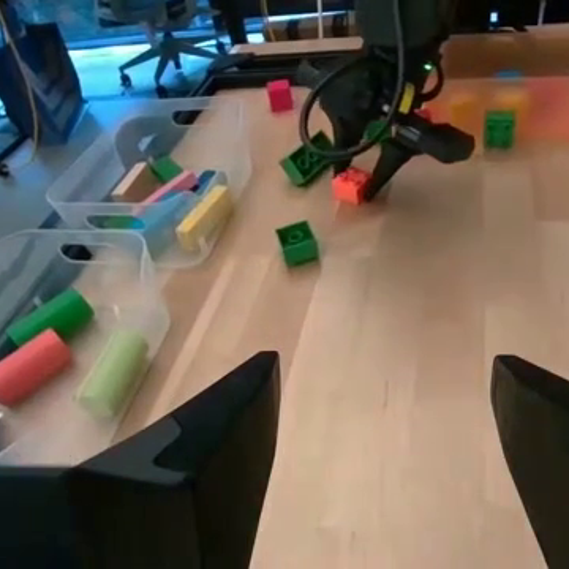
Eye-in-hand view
(1) Compared to the green block at <299, 245>, does the yellow block at <207, 215> lie to the left or the right in this wrist-camera image?
Solution: left
(2) Moving the gripper 0.6 metres ahead, are its fingertips left short of the green block at <299, 245>?
Solution: Nope
(3) do the fingertips overshoot the yellow block at <207, 215> when the gripper goes 0.89 metres forward?
Solution: Yep
